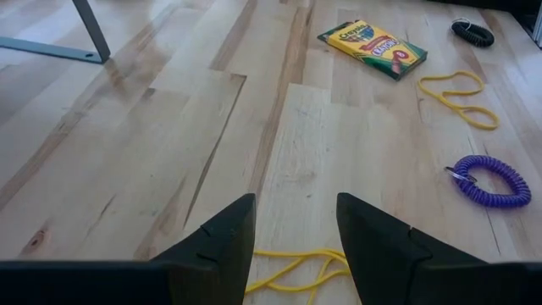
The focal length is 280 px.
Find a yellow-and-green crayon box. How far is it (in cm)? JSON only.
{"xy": [358, 38], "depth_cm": 33.6}
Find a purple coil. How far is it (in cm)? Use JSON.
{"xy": [494, 200], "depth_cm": 20.1}
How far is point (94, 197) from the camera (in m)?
0.189
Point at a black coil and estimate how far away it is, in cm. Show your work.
Position in the image: (471, 32)
Opposite edges: (453, 23), (492, 43)
Span in pixels = √((492 - 453)² + (43 - 23)²) = 44 px
True span ≈ 5.5 cm
Depth = focal length · true span / span in pixels = 280 · 5.5 / 44 = 35.0 cm
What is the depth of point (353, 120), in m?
0.255
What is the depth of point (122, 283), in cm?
3.5
